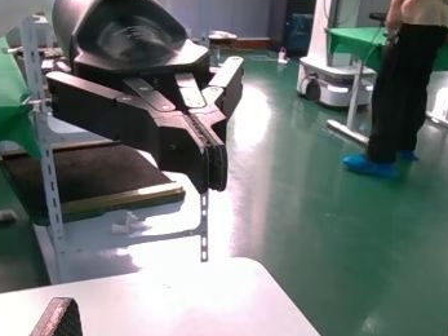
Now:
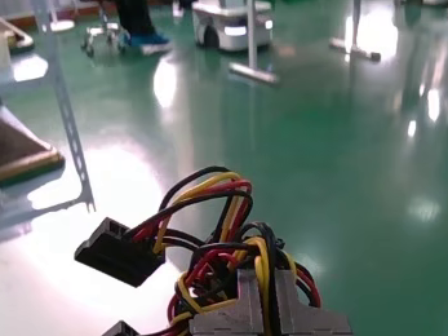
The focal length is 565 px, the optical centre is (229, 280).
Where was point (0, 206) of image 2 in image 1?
[130, 225]
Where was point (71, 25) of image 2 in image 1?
hidden
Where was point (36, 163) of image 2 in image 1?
[163, 193]
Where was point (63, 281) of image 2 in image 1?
[216, 309]
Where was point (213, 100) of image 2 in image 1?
[304, 149]
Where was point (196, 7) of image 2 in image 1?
[304, 61]
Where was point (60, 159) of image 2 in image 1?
[181, 192]
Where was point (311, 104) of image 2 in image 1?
[400, 169]
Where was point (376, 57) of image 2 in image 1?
out of view
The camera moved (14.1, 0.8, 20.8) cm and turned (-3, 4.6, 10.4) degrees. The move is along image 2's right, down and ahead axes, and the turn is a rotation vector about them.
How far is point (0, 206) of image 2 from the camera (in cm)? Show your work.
Same point in image 1: (130, 225)
Lens distortion: small
With the camera's turn undone = (130, 225) rotated by (3, -4.6, -10.4) degrees = (71, 217)
Disparity in x = 71 - 0 = 71 px
Pixels from centre = 71 - 229 = -158 px
Depth = (focal length * move right - pixels from centre * move ahead) / disparity = (565 * 14.1 - (-158) * 20.8) / 71 = (7966.5 - (-3286.4)) / 71 = 11252.9 / 71 = 158.5 cm
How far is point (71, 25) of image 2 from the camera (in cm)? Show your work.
Same point in image 1: hidden, so can't triangulate
Depth ≈ 534.4 cm
